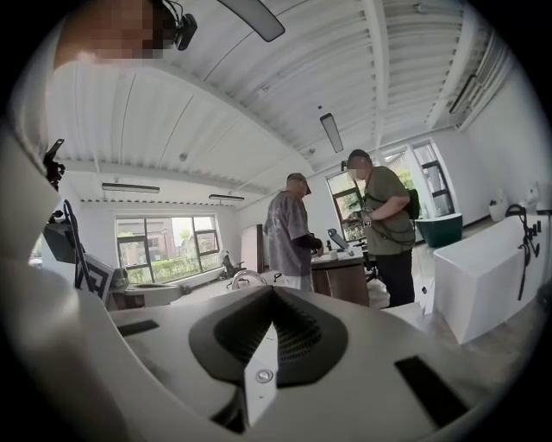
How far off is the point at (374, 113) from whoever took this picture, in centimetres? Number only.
163.9

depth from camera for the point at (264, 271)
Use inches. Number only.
159.4

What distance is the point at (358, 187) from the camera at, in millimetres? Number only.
3129

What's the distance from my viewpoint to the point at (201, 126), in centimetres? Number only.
138.2

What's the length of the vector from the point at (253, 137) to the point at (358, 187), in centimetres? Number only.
292.4

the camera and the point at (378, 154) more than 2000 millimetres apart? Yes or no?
yes

